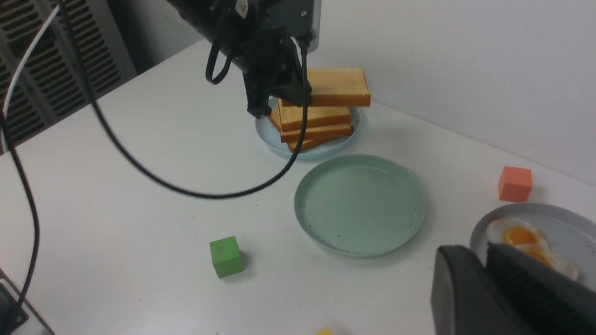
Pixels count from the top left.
Question: Pixel (284, 105): less than 300 millimetres from camera? (Y/N)
Answer: N

Question: Report the depth value at pixel (34, 165).
Answer: Its depth is about 740 millimetres.

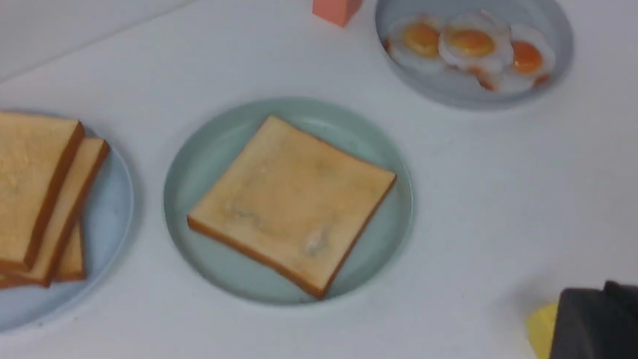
Question: Pixel (401, 108): less than 300 millimetres from camera? (Y/N)
Answer: N

Question: Report the depth value at pixel (296, 67).
Answer: Its depth is about 593 millimetres.

